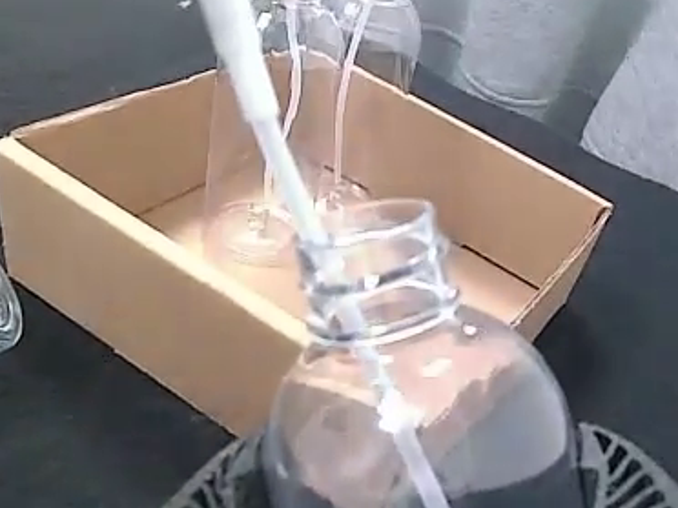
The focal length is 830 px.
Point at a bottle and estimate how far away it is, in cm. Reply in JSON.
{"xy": [418, 408], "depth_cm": 11.4}
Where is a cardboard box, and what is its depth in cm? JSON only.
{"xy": [130, 268], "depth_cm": 23.8}
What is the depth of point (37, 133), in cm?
25.8
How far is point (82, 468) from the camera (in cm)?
22.5
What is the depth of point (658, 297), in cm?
34.7
